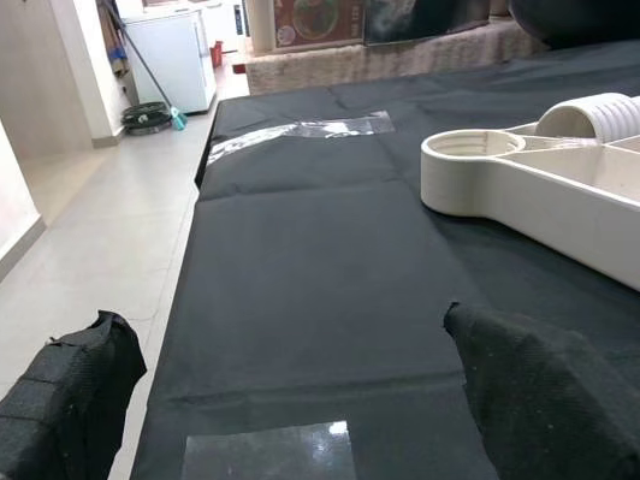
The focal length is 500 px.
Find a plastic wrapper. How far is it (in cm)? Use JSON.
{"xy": [377, 123], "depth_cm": 49.5}
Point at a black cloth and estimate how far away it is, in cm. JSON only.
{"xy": [320, 282], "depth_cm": 25.9}
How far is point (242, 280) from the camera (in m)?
0.27
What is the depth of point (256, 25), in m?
1.07
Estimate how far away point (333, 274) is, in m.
0.26
